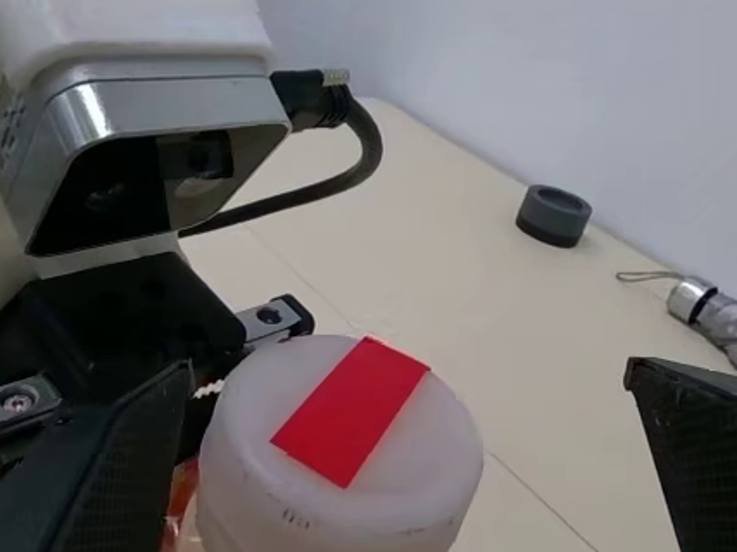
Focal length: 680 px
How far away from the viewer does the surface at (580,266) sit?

The depth is 0.629 m.

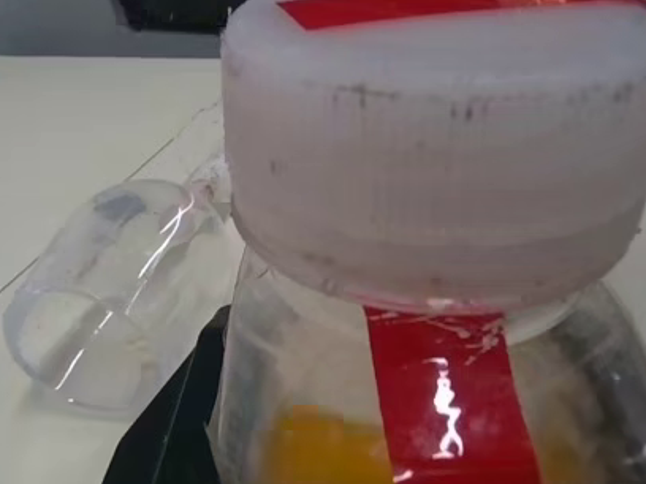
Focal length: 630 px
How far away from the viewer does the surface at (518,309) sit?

The depth is 0.060 m.

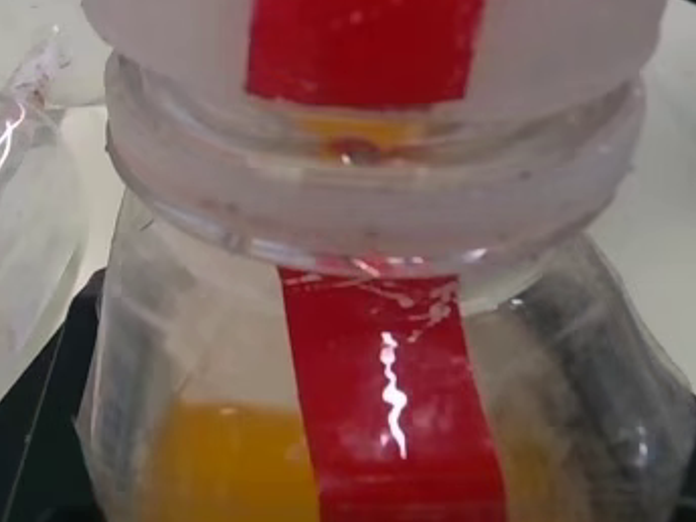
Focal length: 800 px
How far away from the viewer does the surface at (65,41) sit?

The depth is 0.397 m.

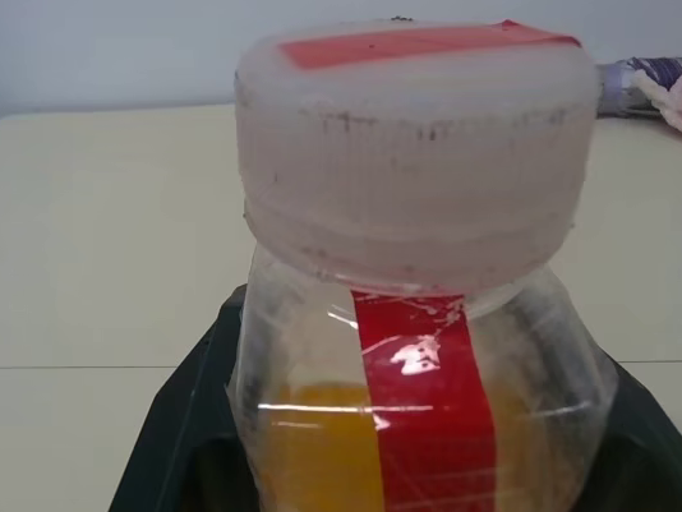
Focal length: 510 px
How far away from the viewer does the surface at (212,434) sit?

The depth is 0.060 m.

